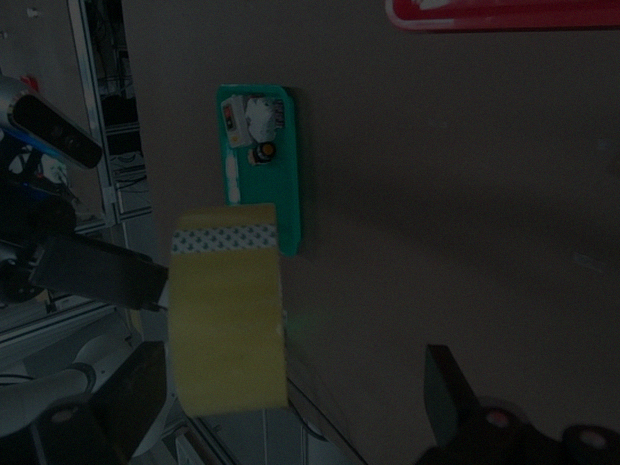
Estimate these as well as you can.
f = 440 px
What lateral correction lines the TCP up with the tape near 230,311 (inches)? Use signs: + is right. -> -1.3
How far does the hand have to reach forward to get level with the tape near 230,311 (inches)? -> 1.5
